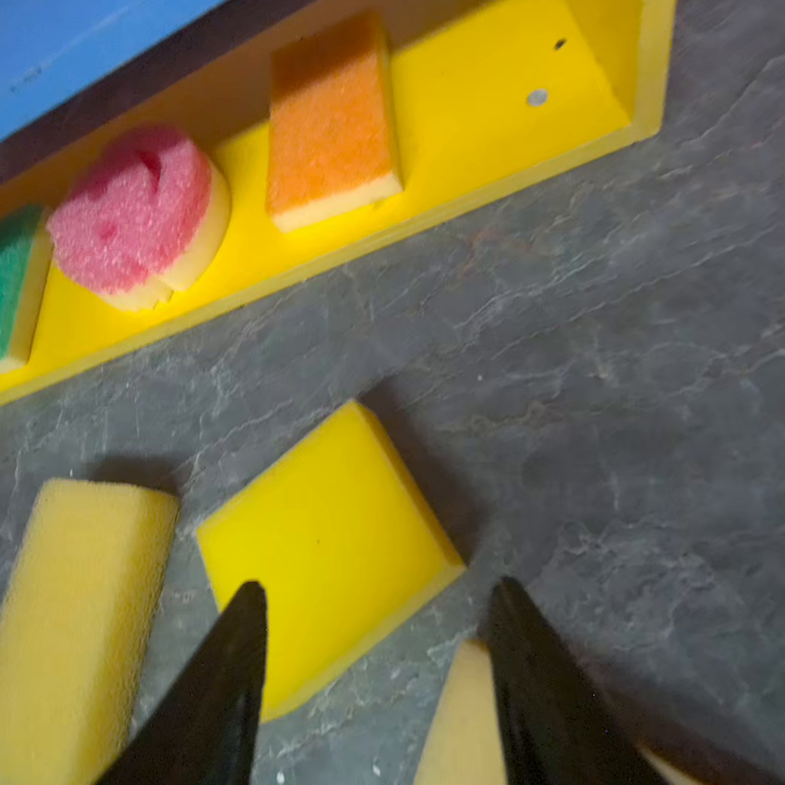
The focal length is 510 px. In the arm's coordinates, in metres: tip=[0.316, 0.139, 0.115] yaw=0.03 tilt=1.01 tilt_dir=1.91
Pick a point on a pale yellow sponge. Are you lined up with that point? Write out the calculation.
Pale yellow sponge: pixel (462, 758)
Where the gripper would land if it went straight down: (490, 604)
Error right in the picture ≈ -0.007 m
Error up in the picture ≈ -0.037 m
Picture right, in the arm's axes = (cos(yaw), sin(yaw)) = (cos(0.03), sin(0.03)) = (1.000, 0.030)
Picture up, in the arm's axes = (-sin(yaw), cos(yaw)) = (-0.030, 1.000)
Move = error right * picture right + error up * picture up = -0.007 * (1.000, 0.030) + (-0.037) * (-0.030, 1.000) = (-0.006, -0.037) m
Target = tip + move = (0.316, 0.139) + (-0.006, -0.037) = (0.310, 0.102) m
Distance to move = sqrt((-0.006)^2 + (-0.037)^2) = 0.037 m
Lined up (within 0.02 m)? 0.037 >= 0.02, so no
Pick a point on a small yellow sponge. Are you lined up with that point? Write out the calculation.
Small yellow sponge: pixel (47, 714)
Where the gripper would land if it went straight down: (490, 604)
Error right in the picture ≈ -0.175 m
Error up in the picture ≈ -0.037 m
Picture right, in the arm's axes = (cos(yaw), sin(yaw)) = (cos(0.03), sin(0.03)) = (1.000, 0.030)
Picture up, in the arm's axes = (-sin(yaw), cos(yaw)) = (-0.030, 1.000)
Move = error right * picture right + error up * picture up = -0.175 * (1.000, 0.030) + (-0.037) * (-0.030, 1.000) = (-0.174, -0.042) m
Target = tip + move = (0.316, 0.139) + (-0.174, -0.042) = (0.142, 0.097) m
Distance to move = sqrt((-0.174)^2 + (-0.042)^2) = 0.179 m
Lined up (within 0.02 m)? 0.179 >= 0.02, so no
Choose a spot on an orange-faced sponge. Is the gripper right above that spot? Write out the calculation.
Orange-faced sponge: pixel (332, 121)
Where the gripper would land if it went straight down: (490, 604)
Error right in the picture ≈ -0.051 m
Error up in the picture ≈ 0.211 m
Picture right, in the arm's axes = (cos(yaw), sin(yaw)) = (cos(0.03), sin(0.03)) = (1.000, 0.030)
Picture up, in the arm's axes = (-sin(yaw), cos(yaw)) = (-0.030, 1.000)
Move = error right * picture right + error up * picture up = -0.051 * (1.000, 0.030) + 0.211 * (-0.030, 1.000) = (-0.057, 0.209) m
Target = tip + move = (0.316, 0.139) + (-0.057, 0.209) = (0.259, 0.348) m
Distance to move = sqrt((-0.057)^2 + 0.209^2) = 0.217 m
Lined up (within 0.02 m)? 0.217 >= 0.02, so no
